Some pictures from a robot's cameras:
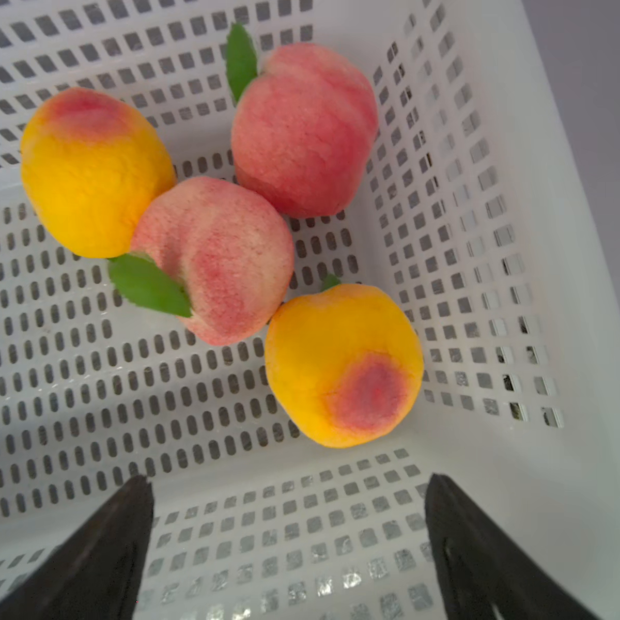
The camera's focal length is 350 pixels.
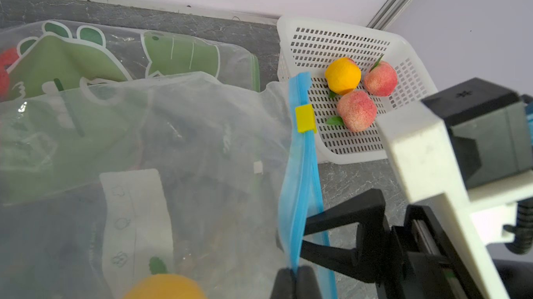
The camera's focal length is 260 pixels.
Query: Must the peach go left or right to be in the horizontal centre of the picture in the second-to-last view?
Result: right
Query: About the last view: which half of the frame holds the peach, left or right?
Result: right
